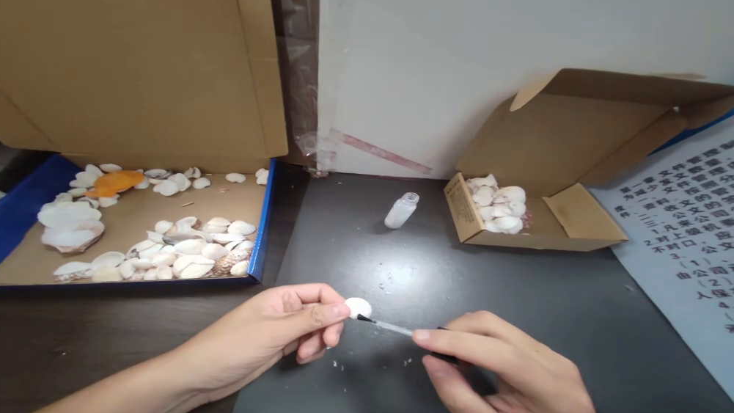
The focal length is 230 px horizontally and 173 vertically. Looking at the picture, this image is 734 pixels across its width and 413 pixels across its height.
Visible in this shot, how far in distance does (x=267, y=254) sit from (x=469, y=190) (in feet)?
0.877

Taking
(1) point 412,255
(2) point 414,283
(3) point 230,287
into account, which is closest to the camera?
(3) point 230,287

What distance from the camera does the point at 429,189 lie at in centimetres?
37.2

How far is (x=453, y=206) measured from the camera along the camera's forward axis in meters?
0.331

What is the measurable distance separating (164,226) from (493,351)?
0.307 m

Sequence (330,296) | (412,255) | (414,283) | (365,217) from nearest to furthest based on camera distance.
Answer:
(330,296), (414,283), (412,255), (365,217)

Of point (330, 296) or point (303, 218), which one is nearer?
point (330, 296)

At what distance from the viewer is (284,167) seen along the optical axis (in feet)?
1.131

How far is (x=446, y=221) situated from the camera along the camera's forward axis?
328 millimetres

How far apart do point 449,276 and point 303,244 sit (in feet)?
0.564

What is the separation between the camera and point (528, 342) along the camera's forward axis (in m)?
0.131

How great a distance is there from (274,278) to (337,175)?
0.706 ft

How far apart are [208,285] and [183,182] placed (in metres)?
0.181

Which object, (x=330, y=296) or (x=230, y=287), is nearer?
(x=330, y=296)

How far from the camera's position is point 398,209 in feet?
0.874

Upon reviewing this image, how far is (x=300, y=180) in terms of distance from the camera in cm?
33.2

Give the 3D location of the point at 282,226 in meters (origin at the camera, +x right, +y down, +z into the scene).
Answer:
(-0.103, 0.032, 0.270)

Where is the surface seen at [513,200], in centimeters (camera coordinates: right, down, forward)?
(15.3, -0.7, 26.6)

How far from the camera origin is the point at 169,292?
0.198 metres

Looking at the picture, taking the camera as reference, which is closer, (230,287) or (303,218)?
(230,287)

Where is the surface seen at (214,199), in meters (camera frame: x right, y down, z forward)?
(-0.196, -0.013, 0.279)

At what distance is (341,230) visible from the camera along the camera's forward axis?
11.07 inches

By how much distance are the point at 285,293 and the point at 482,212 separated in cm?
23.9
